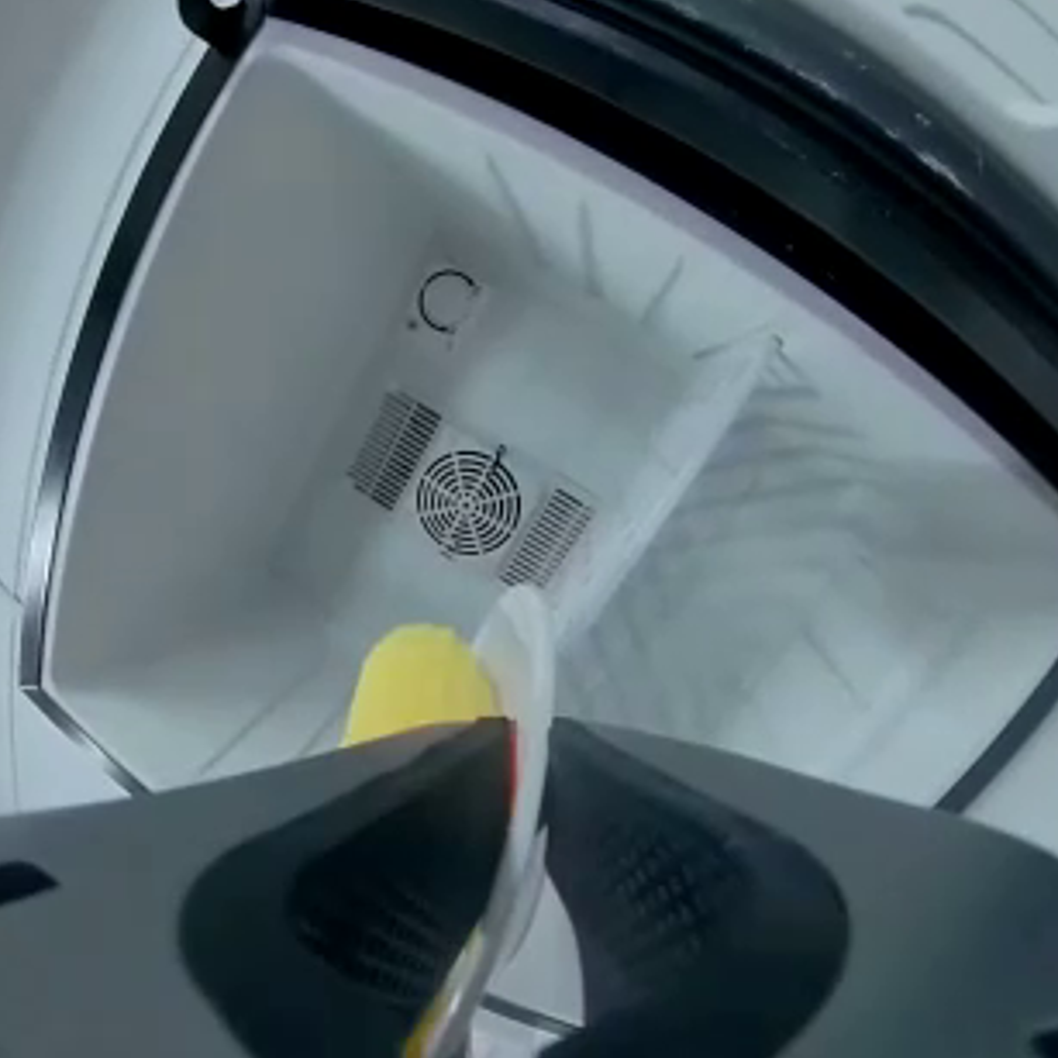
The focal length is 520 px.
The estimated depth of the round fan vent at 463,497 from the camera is 39 cm.
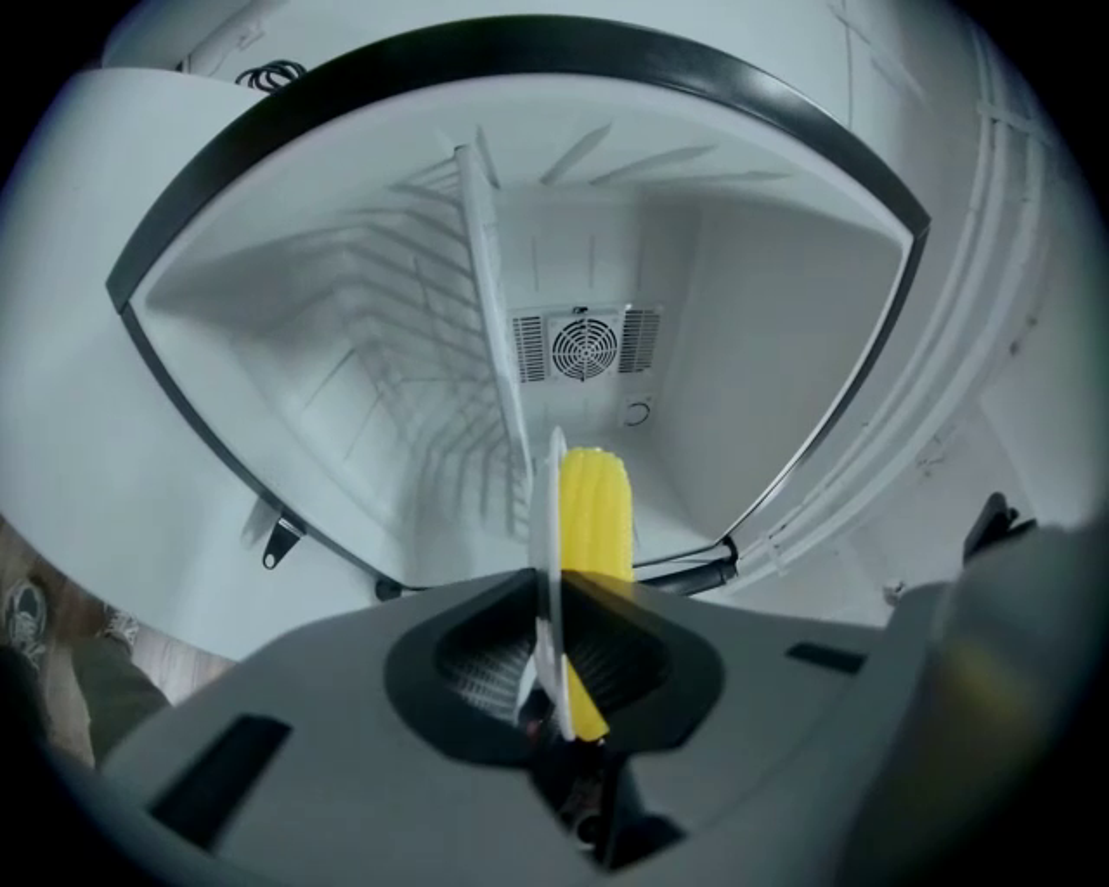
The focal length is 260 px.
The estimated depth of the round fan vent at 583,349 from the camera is 31 cm.
